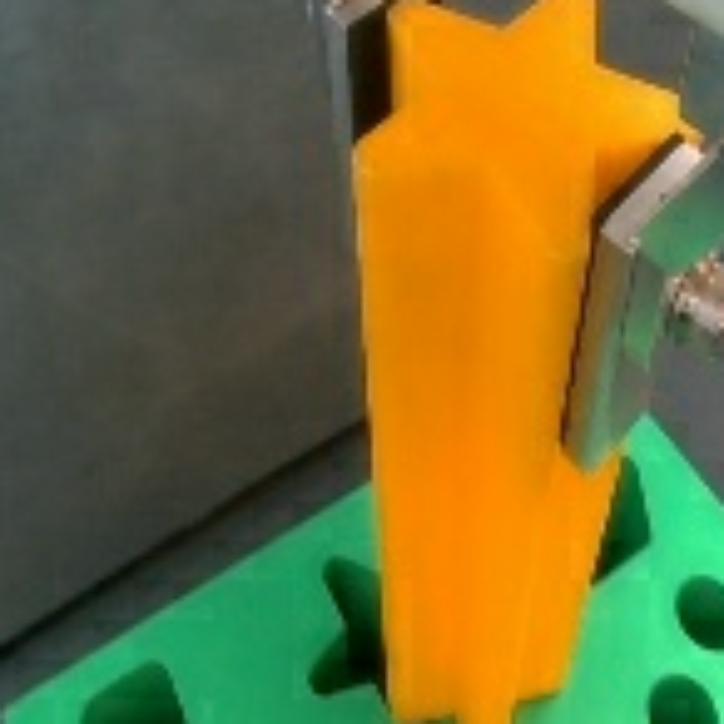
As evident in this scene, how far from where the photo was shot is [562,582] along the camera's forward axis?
0.567 ft

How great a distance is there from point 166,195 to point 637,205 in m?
0.232

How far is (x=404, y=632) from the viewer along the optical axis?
183 mm

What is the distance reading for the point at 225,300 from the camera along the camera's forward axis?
31.7 centimetres

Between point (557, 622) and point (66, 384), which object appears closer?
point (557, 622)

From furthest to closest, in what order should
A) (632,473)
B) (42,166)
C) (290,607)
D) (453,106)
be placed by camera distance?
(42,166) → (632,473) → (290,607) → (453,106)

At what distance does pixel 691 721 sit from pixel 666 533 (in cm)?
4.7

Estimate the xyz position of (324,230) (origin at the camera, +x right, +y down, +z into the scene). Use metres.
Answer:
(-0.015, -0.041, 0.335)

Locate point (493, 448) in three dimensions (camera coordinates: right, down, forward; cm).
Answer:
(2.4, 1.2, 14.1)

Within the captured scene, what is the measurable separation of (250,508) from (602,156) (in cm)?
23.3

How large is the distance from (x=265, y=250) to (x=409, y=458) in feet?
0.607

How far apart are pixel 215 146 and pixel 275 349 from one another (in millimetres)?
63

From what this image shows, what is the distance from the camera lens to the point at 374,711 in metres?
0.220

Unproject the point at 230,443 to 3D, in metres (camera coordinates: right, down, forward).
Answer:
(-0.052, 0.025, 0.317)

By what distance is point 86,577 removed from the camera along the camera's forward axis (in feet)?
0.975

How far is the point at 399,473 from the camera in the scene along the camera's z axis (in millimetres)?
154

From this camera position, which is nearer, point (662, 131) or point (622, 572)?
point (662, 131)

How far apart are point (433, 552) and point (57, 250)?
0.620 feet

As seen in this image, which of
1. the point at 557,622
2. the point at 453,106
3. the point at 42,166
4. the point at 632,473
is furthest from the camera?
the point at 42,166

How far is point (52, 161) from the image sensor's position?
0.296 m

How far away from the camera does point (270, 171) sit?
32.6 cm

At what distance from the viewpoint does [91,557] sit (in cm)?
29.8

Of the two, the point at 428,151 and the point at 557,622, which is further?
the point at 557,622
